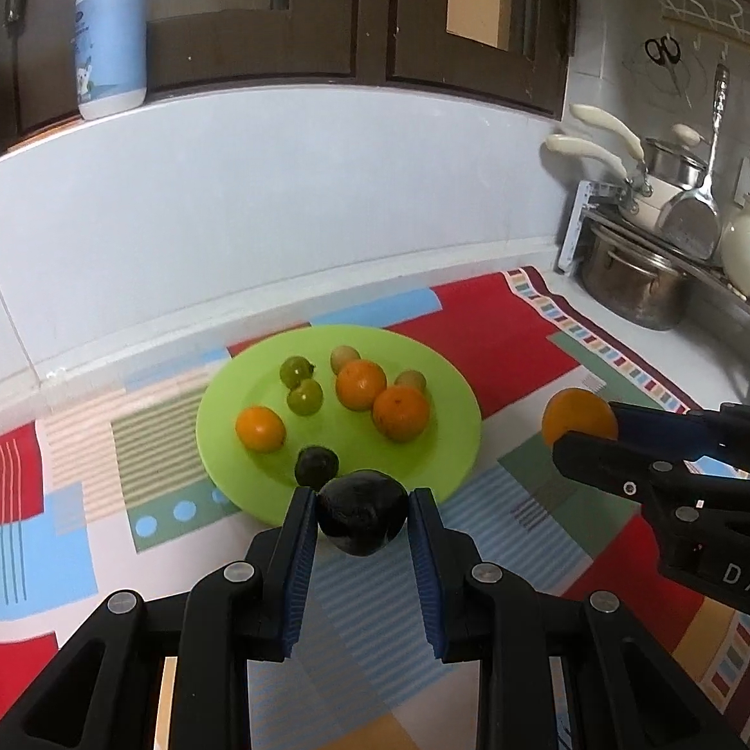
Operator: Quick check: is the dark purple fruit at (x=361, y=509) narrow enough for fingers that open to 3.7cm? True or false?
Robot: True
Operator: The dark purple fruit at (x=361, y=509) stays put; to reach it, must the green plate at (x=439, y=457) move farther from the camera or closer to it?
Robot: Closer
